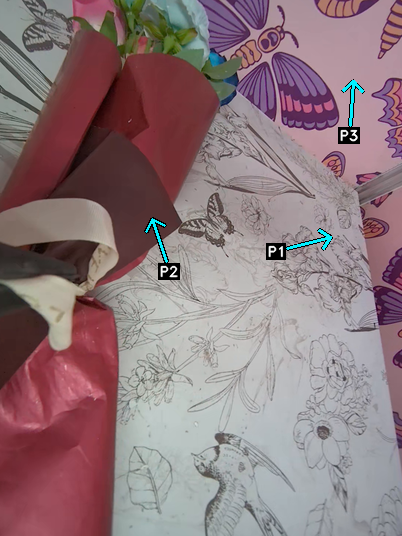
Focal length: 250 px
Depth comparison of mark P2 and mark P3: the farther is mark P3.
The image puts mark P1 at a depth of 0.46 m.
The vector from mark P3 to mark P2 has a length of 0.49 m.
